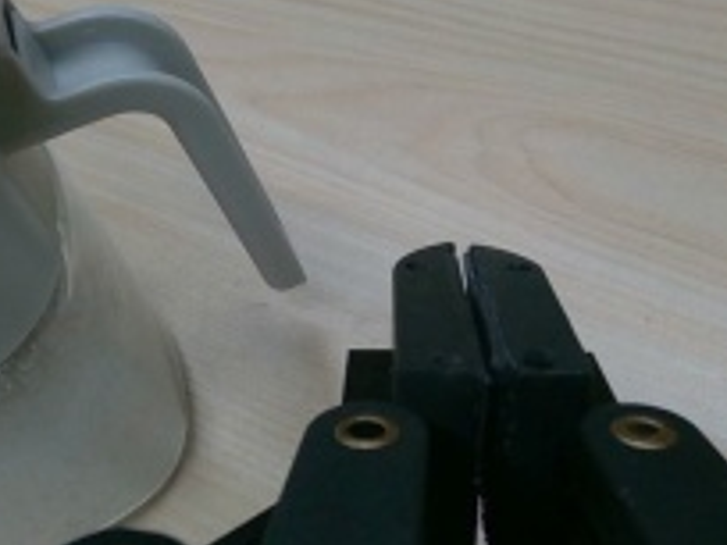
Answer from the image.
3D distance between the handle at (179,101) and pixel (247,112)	125 mm
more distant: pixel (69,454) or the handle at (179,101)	Pixel (69,454)
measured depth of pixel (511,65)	243 mm
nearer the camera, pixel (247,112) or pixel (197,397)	Pixel (197,397)
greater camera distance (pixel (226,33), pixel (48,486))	Pixel (226,33)
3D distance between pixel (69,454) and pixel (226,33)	174 mm
